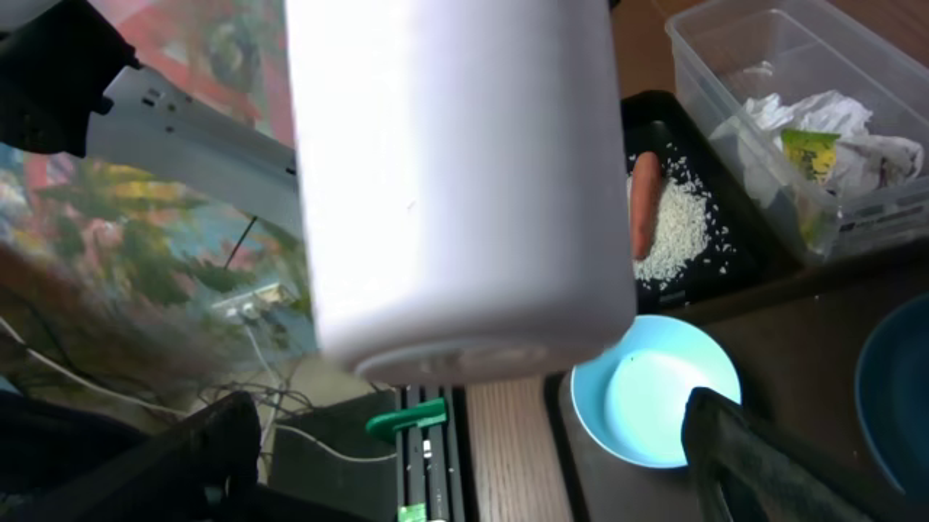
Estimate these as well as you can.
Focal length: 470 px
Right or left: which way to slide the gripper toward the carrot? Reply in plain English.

Relative to my fingers, the carrot is on my right.

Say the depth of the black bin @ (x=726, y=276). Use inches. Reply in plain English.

In this image, the depth of the black bin is roughly 17.0 in.

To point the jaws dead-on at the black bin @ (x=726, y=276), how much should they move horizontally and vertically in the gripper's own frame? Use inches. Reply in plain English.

To center the black bin @ (x=726, y=276) on the tool axis, the gripper moves 9.6 in to the right and 4.8 in down.

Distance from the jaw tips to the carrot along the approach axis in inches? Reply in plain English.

Only counting the approach direction, the carrot is forward of the fingertip plane by 15.5 in.

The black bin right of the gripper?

Yes

